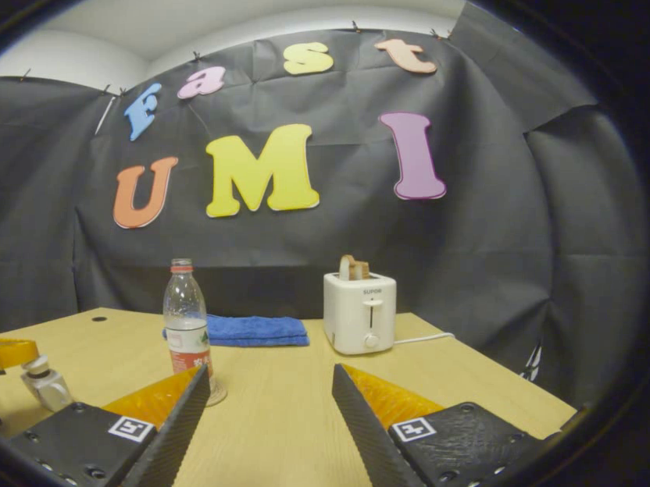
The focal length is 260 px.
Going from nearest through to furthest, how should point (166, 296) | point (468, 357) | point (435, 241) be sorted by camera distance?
point (166, 296), point (468, 357), point (435, 241)

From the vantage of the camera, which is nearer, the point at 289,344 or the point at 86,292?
the point at 289,344

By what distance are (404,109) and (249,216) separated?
67.2cm

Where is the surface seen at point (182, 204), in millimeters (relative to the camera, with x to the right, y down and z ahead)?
(-483, -173, 791)

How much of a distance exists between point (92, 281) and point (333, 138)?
1.147 metres

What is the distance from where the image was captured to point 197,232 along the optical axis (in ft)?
2.527

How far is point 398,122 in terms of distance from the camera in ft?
2.435

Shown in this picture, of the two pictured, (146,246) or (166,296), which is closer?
(166,296)

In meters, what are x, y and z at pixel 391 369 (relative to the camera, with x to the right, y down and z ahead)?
(0.125, 0.234, 0.381)

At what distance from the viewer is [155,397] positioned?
74 millimetres

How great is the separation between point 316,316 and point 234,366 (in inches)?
14.66

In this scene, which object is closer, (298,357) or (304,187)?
(298,357)

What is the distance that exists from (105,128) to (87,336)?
128.4 cm

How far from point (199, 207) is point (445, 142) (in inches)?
33.52

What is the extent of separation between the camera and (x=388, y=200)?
2.393ft

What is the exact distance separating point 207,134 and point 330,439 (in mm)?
1056

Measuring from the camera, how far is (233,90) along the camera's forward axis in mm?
850

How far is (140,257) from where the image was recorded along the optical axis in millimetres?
769

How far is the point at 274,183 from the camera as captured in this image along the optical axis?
766 mm

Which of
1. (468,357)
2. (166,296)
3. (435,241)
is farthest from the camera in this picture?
(435,241)

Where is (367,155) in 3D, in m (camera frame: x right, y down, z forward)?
(0.141, -0.306, 0.747)

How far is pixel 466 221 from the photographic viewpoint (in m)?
0.699

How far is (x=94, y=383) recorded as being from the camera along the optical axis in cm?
21.8
